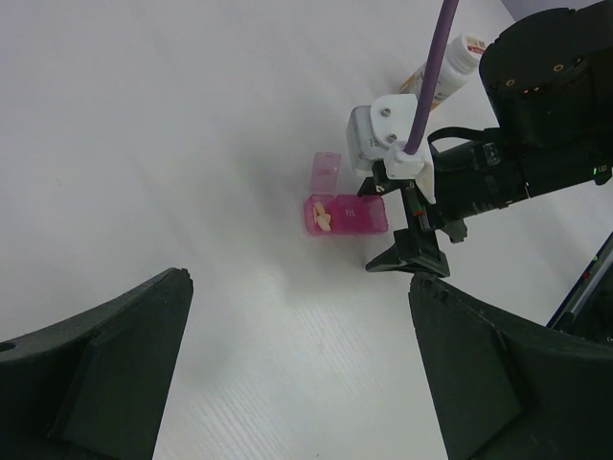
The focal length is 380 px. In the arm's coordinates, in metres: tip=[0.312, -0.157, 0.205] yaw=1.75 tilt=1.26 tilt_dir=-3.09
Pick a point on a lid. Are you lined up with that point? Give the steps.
Lid: at (327, 162)
Spot straight below the gripper: (217, 327)
Error right in the image ≈ 0.083 m
Error up in the image ≈ 0.151 m
Image right, in the arm's axes = (cos(yaw), sin(yaw)) = (cos(1.75), sin(1.75)) = (-0.178, 0.984)
Image up, in the arm's axes = (-sin(yaw), cos(yaw)) = (-0.984, -0.178)
Move = error right × image right + error up × image up = 0.083 × (-0.178, 0.984) + 0.151 × (-0.984, -0.178) = (-0.163, 0.055) m
Goal = tip + move = (0.312, -0.157) + (-0.163, 0.055) = (0.149, -0.102) m
Distance to move = √((-0.163)² + 0.055²) = 0.172 m
Lined up (within 0.02 m)? 0.172 ≥ 0.02, so no
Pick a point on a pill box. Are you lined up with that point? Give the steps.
Pill box: at (354, 215)
Spot straight below the gripper: (217, 327)
Error right in the image ≈ 0.123 m
Error up in the image ≈ 0.112 m
Image right, in the arm's axes = (cos(yaw), sin(yaw)) = (cos(1.75), sin(1.75)) = (-0.178, 0.984)
Image up, in the arm's axes = (-sin(yaw), cos(yaw)) = (-0.984, -0.178)
Move = error right × image right + error up × image up = 0.123 × (-0.178, 0.984) + 0.112 × (-0.984, -0.178) = (-0.132, 0.101) m
Goal = tip + move = (0.312, -0.157) + (-0.132, 0.101) = (0.180, -0.056) m
Distance to move = √((-0.132)² + 0.101²) = 0.166 m
Lined up (within 0.02 m)? 0.166 ≥ 0.02, so no
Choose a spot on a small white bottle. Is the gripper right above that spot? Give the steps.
Small white bottle: at (465, 52)
Spot straight below the gripper: (217, 327)
Error right in the image ≈ 0.213 m
Error up in the image ≈ 0.275 m
Image right, in the arm's axes = (cos(yaw), sin(yaw)) = (cos(1.75), sin(1.75)) = (-0.178, 0.984)
Image up, in the arm's axes = (-sin(yaw), cos(yaw)) = (-0.984, -0.178)
Move = error right × image right + error up × image up = 0.213 × (-0.178, 0.984) + 0.275 × (-0.984, -0.178) = (-0.309, 0.161) m
Goal = tip + move = (0.312, -0.157) + (-0.309, 0.161) = (0.003, 0.004) m
Distance to move = √((-0.309)² + 0.161²) = 0.348 m
Lined up (within 0.02 m)? 0.348 ≥ 0.02, so no
